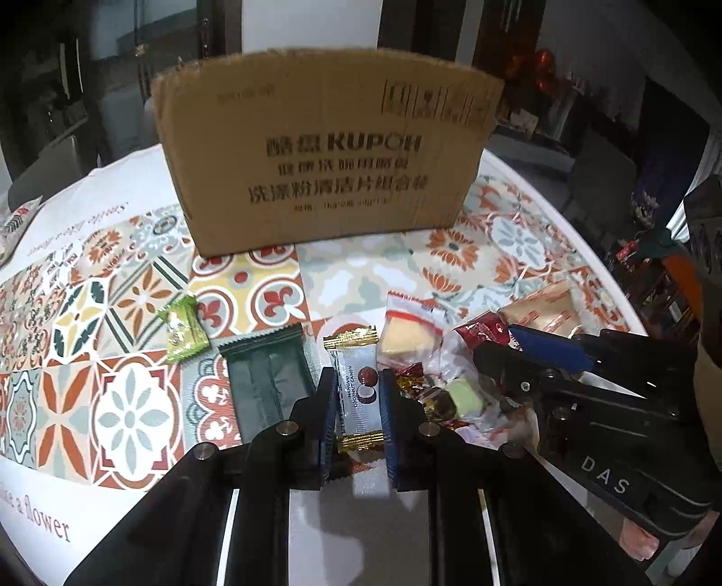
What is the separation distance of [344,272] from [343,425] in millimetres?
120

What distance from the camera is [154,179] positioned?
0.291 meters

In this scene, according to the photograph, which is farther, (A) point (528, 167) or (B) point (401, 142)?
(A) point (528, 167)

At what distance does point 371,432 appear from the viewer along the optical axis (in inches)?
4.55

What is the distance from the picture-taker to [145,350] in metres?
0.152

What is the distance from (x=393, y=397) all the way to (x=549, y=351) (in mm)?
90

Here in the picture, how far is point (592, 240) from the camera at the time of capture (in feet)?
4.427

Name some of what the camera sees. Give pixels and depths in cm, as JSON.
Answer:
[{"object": "large brown cardboard box", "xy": [325, 153], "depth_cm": 15.6}, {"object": "small lime-green candy", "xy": [183, 331], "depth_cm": 15.3}, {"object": "dark green flat wrapper", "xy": [266, 379], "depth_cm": 14.3}]

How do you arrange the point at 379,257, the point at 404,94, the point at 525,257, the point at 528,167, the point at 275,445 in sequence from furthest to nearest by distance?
the point at 528,167
the point at 525,257
the point at 379,257
the point at 404,94
the point at 275,445

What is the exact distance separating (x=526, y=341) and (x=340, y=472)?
123 millimetres

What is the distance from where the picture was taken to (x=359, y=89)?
0.403 feet

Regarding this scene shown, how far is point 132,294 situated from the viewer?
0.178 metres

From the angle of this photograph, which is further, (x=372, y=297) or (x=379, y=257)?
(x=379, y=257)

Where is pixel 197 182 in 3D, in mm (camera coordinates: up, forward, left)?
(80, 143, 103)

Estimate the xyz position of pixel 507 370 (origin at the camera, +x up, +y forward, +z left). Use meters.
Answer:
(-0.030, 0.114, -0.070)

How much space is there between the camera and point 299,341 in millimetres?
161

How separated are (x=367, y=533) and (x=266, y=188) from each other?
0.703ft

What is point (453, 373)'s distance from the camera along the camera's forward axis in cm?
15.7
